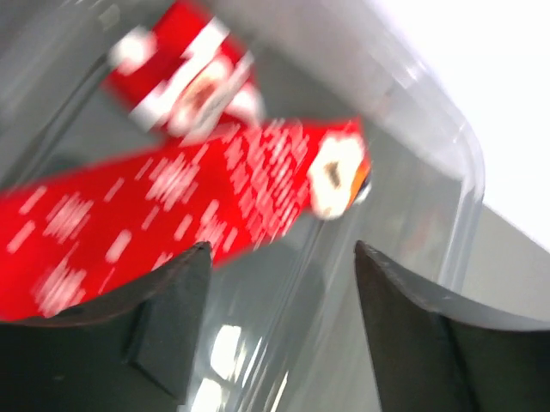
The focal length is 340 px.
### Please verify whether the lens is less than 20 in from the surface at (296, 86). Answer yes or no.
Yes.

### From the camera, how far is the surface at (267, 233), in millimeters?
Close to 219 mm.

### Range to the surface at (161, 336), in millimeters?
90 mm.

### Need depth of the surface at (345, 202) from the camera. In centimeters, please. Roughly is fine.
I'd say 24 cm.

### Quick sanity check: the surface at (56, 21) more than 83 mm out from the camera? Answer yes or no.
Yes.

